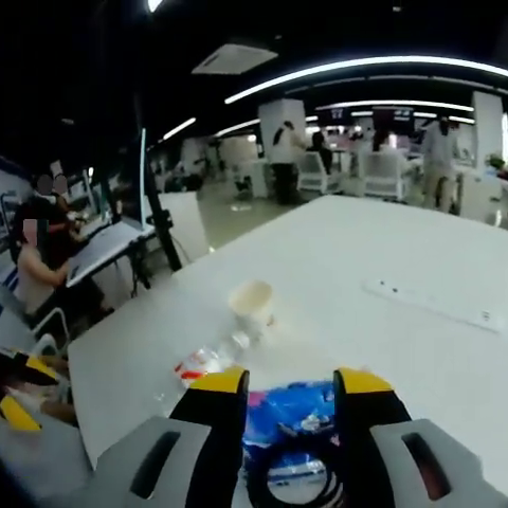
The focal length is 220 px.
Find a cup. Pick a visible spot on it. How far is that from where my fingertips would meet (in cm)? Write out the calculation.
Where the fingertips would meet: pixel (304, 355), depth ≈ 12.8 cm
Cup: pixel (250, 302), depth ≈ 32.0 cm
Ahead = object depth − fingertip depth = 32.0 − 12.8 = 19.2 cm
Right of the fingertips ≈ -6.3 cm
Down from the fingertips ≈ 0.0 cm
Total distance = √(ahead² + right² + down²) = √(19.2² + (-6.3)² + 0.0²) = 20.2 cm
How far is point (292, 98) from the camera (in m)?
3.85
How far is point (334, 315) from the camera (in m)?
0.37
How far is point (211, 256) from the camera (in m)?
0.63
